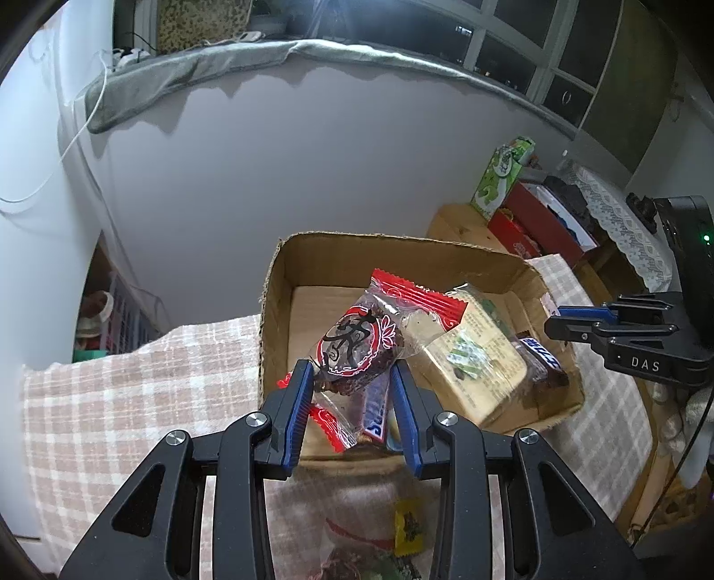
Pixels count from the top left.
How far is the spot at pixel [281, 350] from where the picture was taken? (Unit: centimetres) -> 19.7
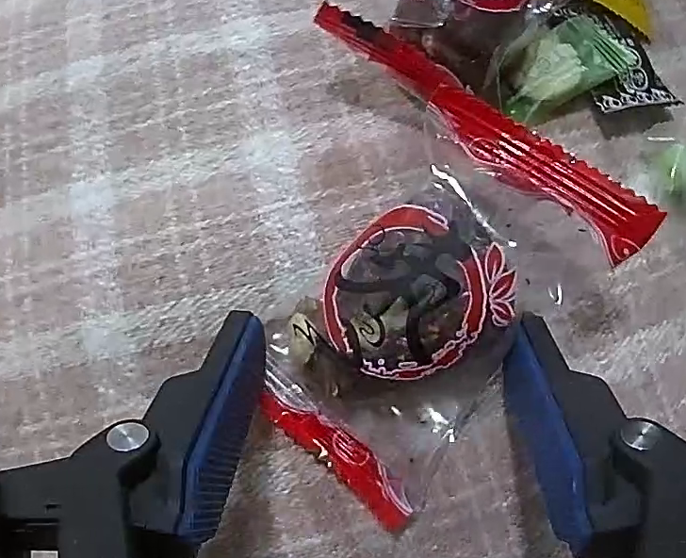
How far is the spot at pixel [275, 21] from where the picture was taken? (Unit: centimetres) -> 15.4
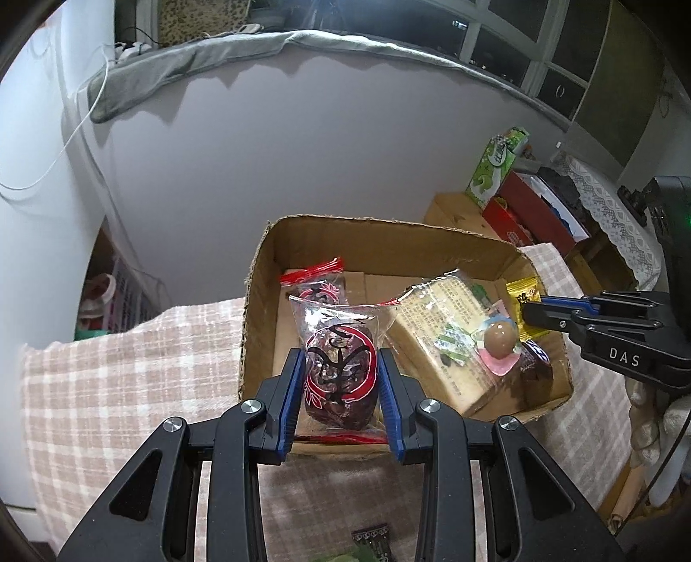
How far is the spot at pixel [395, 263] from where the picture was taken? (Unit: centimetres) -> 24.7
